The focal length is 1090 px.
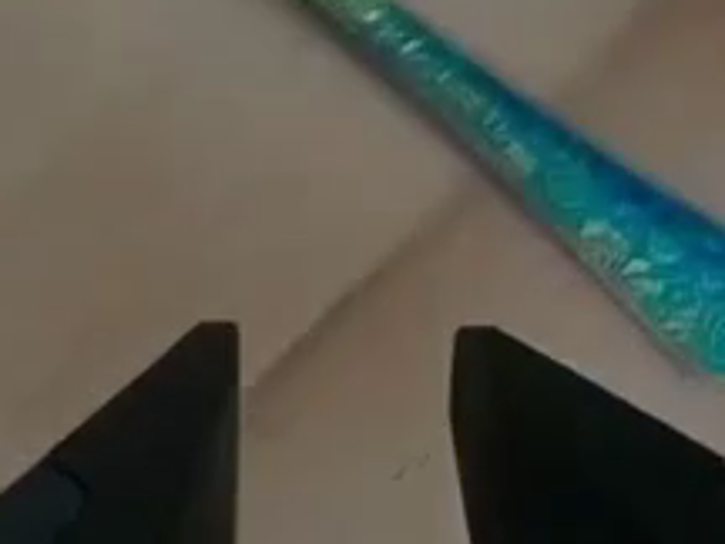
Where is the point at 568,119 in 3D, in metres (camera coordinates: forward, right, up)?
(0.157, 0.029, 0.022)

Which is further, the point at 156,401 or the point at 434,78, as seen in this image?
the point at 434,78

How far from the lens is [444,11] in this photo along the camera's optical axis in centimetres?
14.9

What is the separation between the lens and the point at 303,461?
0.497 feet

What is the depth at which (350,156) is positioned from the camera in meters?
0.15

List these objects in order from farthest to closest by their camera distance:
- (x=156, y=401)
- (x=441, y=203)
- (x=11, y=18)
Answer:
(x=441, y=203), (x=11, y=18), (x=156, y=401)

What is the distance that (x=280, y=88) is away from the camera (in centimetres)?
14.3

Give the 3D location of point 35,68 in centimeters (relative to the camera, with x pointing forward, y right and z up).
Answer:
(13.4, -4.2, 2.6)

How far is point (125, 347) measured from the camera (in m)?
0.14

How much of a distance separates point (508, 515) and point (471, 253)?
6.8cm

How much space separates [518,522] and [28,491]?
40 millimetres

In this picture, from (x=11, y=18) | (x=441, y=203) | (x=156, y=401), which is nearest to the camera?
(x=156, y=401)

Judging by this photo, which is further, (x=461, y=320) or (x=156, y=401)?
(x=461, y=320)

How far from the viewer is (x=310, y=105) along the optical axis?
145 mm

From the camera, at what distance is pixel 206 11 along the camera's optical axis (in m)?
0.14

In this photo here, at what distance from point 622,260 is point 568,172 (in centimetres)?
1.5

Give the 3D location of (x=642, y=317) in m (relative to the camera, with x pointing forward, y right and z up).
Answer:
(0.163, 0.040, -0.006)

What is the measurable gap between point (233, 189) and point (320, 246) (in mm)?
14

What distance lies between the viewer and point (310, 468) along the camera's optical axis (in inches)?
5.98

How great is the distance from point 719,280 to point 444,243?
42 mm

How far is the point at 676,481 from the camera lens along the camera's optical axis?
0.246ft
